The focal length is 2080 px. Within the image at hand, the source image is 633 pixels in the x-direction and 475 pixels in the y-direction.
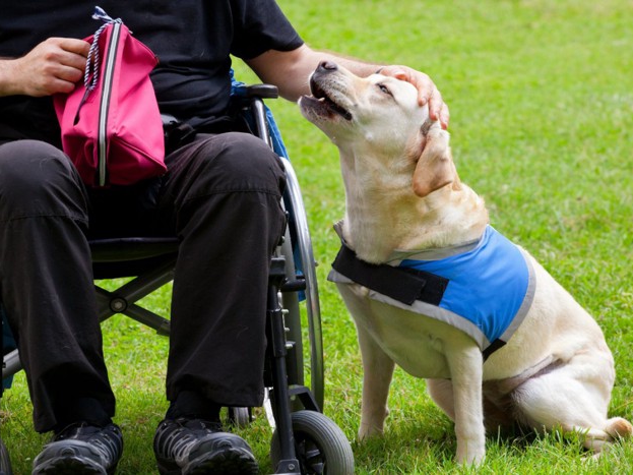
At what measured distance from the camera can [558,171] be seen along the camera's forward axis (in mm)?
14293

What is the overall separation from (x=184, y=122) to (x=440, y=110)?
29.9 inches

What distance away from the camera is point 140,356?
343 inches

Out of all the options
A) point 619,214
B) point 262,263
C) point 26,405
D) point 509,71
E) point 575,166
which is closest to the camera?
point 262,263

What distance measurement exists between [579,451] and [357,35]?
22.8m

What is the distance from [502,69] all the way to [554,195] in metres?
11.4

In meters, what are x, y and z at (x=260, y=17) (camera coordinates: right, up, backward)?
(-0.19, 0.73, -6.89)

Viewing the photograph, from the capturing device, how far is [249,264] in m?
5.11

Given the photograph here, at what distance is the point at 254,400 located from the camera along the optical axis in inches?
198

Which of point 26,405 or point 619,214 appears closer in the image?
point 26,405

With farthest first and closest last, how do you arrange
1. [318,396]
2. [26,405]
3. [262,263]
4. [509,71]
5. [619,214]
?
[509,71], [619,214], [26,405], [318,396], [262,263]

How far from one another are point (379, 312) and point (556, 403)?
2.08 ft

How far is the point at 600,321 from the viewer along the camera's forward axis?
28.5 ft

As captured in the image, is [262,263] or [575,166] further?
[575,166]

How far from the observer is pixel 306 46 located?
7.21m

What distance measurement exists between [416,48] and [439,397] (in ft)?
67.9

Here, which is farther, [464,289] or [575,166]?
[575,166]

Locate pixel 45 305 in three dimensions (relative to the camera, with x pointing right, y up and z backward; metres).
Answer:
(-0.64, -0.16, -4.88)

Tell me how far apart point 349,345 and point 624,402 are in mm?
1771

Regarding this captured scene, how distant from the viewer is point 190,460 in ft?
16.0

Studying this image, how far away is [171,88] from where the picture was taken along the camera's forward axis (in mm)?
6310

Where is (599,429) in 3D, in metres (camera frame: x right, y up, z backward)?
(0.86, -0.58, -6.29)

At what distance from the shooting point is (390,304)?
6015mm
